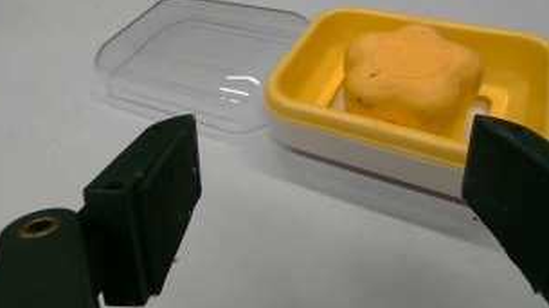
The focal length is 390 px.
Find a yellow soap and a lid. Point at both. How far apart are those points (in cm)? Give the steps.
Yellow soap: at (411, 72), depth ≈ 16.9 cm
Lid: at (186, 63), depth ≈ 27.0 cm
Gap across the image ≈ 12.8 cm
Depth gap = 27.0 - 16.9 = 10.1 cm
Total distance = √(gap across the image² + depth gap²) = √(12.8² + 10.1²) = 16.3 cm
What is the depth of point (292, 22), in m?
0.290
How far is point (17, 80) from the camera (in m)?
0.281
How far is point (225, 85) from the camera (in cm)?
24.9
